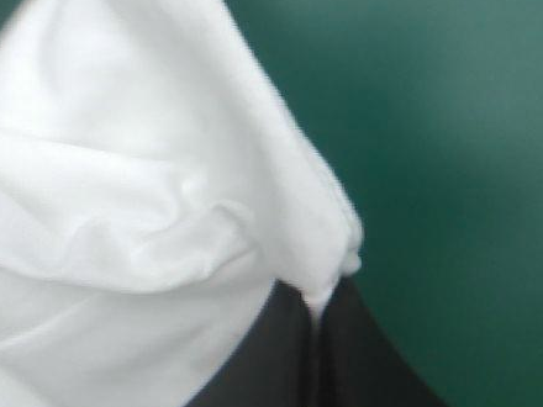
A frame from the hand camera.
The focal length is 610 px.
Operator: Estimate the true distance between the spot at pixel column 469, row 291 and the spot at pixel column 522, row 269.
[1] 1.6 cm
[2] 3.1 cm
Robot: [1] 1.6 cm
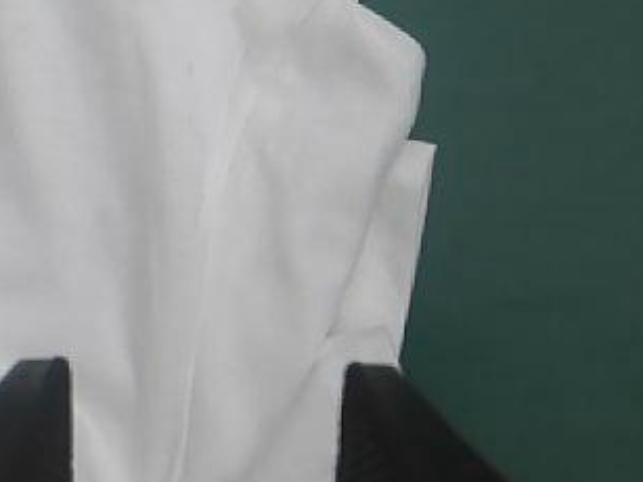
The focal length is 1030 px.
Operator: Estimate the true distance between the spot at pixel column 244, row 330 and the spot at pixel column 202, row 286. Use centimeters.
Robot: 1.9 cm
